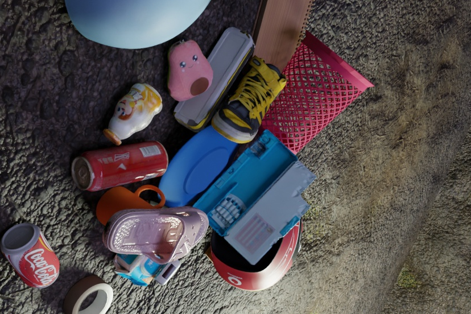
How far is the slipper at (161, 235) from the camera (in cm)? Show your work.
Opposite edges: (102, 237), (206, 232)
Actual size across the view: about 17.9 cm
Size in pixels = sqrt((206 - 102)^2 + (237 - 232)^2) = 104 px
Focal length: about 520 px
Distance from the camera = focal length * actual size / size in pixels = 520 * 17.9 / 104 = 89.5 cm
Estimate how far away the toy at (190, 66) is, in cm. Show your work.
Opposite edges: (188, 39), (188, 99)
Actual size across the view: about 10.6 cm
Size in pixels = 99 - 39 = 60 px
Distance from the camera = focal length * actual size / size in pixels = 520 * 10.6 / 60 = 91.9 cm
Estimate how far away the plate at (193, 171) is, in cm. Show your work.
Opposite edges: (227, 139), (166, 204)
Actual size across the view: about 18.1 cm
Size in pixels = sqrt((227 - 166)^2 + (204 - 139)^2) = 89 px
Distance from the camera = focal length * actual size / size in pixels = 520 * 18.1 / 89 = 105.8 cm
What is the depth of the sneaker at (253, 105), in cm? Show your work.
Opposite edges: (273, 65), (225, 138)
Actual size across the view: about 16.6 cm
Size in pixels = sqrt((273 - 225)^2 + (138 - 65)^2) = 87 px
Distance from the camera = focal length * actual size / size in pixels = 520 * 16.6 / 87 = 99.2 cm
